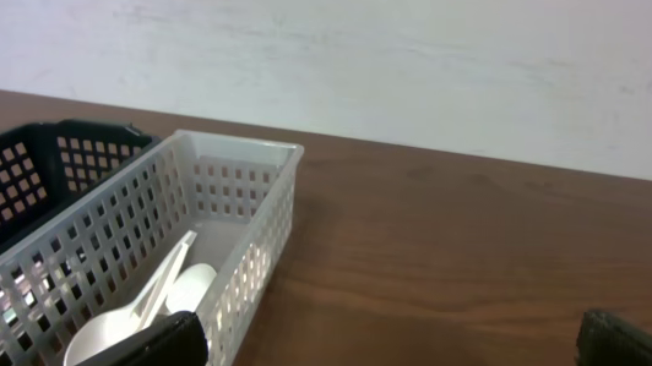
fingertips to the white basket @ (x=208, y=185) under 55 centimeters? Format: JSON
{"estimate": true}
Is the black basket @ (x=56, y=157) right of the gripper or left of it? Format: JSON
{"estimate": "left"}
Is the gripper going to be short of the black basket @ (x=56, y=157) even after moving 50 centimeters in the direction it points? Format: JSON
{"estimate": false}
